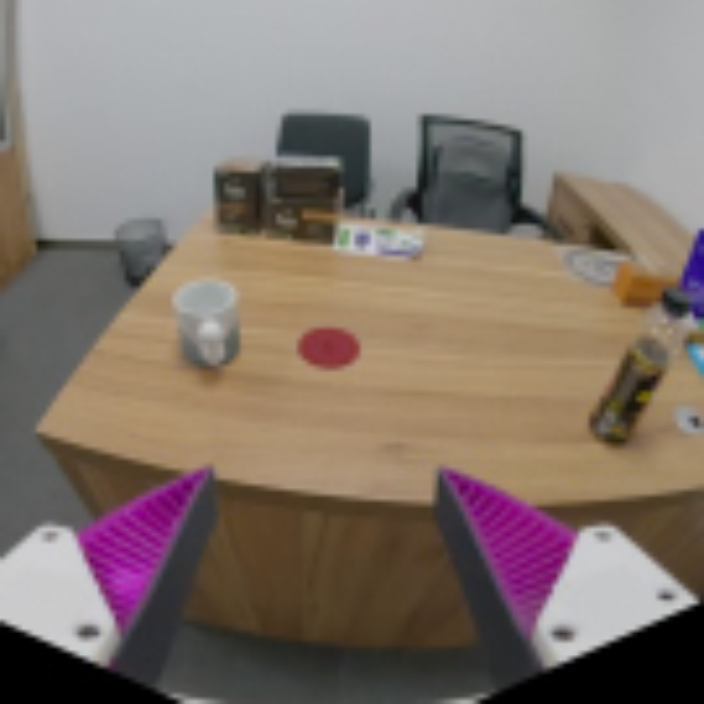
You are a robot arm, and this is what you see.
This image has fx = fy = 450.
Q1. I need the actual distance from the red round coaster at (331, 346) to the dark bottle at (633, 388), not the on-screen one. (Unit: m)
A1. about 0.435 meters

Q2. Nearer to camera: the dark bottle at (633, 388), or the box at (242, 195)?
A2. the dark bottle

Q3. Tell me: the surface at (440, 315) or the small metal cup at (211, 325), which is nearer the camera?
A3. the small metal cup at (211, 325)

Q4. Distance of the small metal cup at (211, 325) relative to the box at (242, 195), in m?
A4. about 0.451 meters

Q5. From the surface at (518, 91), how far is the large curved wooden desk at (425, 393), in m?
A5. about 1.810 meters

